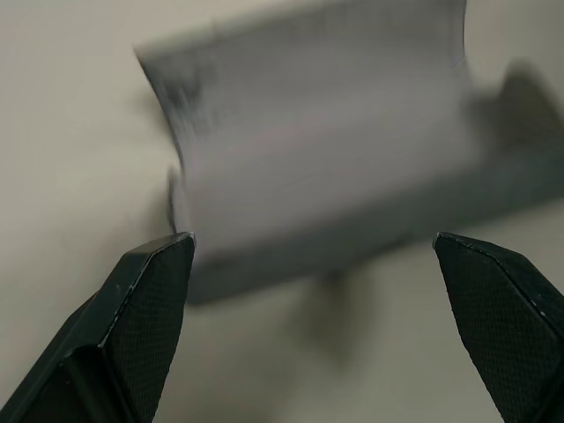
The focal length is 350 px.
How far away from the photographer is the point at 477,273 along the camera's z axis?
8.0 cm

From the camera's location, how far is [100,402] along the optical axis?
0.057 m

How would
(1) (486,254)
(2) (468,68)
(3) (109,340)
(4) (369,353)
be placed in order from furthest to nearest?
(2) (468,68)
(4) (369,353)
(1) (486,254)
(3) (109,340)

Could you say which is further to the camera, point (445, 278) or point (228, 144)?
point (228, 144)

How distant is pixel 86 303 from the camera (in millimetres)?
67

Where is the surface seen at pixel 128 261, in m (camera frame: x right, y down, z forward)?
(-0.032, 0.010, 0.072)

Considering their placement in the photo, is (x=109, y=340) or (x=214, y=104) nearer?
(x=109, y=340)

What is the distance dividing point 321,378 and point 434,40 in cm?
16.5

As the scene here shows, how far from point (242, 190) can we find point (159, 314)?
91 mm

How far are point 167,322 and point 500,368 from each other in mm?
72

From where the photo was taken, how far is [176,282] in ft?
0.281

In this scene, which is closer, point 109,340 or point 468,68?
point 109,340

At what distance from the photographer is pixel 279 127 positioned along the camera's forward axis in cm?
16.9

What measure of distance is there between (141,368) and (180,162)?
0.391ft

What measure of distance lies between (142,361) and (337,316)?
0.079 metres

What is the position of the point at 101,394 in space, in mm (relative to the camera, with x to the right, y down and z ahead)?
(-30, 30, 57)

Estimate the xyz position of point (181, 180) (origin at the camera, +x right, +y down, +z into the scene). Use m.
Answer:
(-0.048, -0.016, 0.165)

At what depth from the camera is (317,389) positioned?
11.8cm

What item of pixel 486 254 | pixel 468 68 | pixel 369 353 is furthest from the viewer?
pixel 468 68

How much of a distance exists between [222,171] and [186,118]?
37mm

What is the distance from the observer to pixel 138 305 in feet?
0.213

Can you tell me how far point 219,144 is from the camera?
0.170 meters

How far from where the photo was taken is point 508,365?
68 mm
